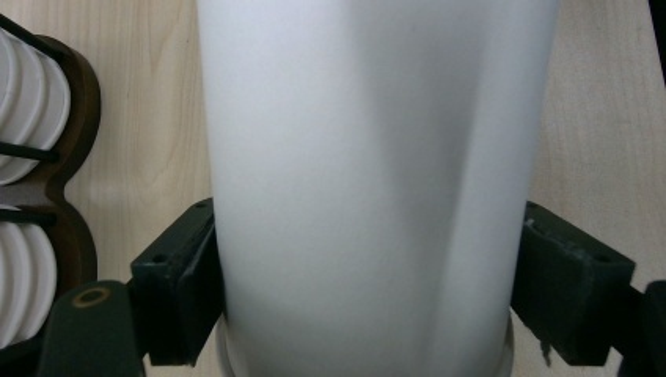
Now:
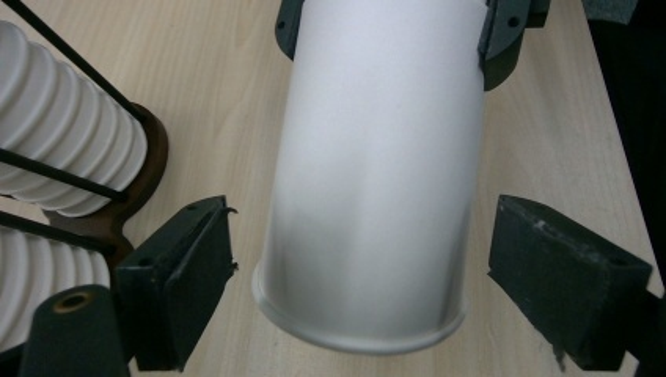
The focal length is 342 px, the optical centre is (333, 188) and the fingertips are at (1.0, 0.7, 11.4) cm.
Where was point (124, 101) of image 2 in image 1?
[26, 34]
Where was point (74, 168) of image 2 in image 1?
out of view
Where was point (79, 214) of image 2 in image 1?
[4, 181]
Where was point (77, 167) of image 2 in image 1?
out of view
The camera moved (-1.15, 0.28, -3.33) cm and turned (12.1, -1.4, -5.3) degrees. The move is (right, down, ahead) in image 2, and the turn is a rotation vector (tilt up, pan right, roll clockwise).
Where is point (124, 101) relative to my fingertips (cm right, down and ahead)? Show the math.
Same point in image 1: (26, 34)
Lens distortion: small
Corrected for the turn = (26, 34) rotated by (-12.1, 1.4, 5.3) degrees = (73, 92)
Parallax in x = 73 - 124 = -51 px
Pixels from centre = 73 - 333 = -260 px
Depth = (focal length * move right - pixels from centre * move ahead) / parallax = (342 * (-1.15) - (-260) * (-3.33)) / (-51) = (-393.3 - 865.8) / (-51) = -1259.1 / (-51) = 24.7 cm
Right of the camera: about -15.2 cm
Down from the camera: about -6.4 cm
From the fingertips = (right, down, depth) - fingertips = (-15.2, -6.4, 24.7) - (1.0, 0.7, 11.4) = (-16.2, -7.1, 13.3) cm
Would closing now pinch that exact spot? no
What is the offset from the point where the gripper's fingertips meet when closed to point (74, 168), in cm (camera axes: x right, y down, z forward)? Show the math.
Same point in image 1: out of view, so can't triangulate
Depth by eye: about 20.0 cm
Right of the camera: about -15.3 cm
Down from the camera: about -1.2 cm
From the fingertips = (right, down, depth) - fingertips = (-15.3, -1.2, 20.0) - (1.0, 0.7, 11.4) = (-16.3, -1.9, 8.6) cm
Would closing now pinch that exact spot? no
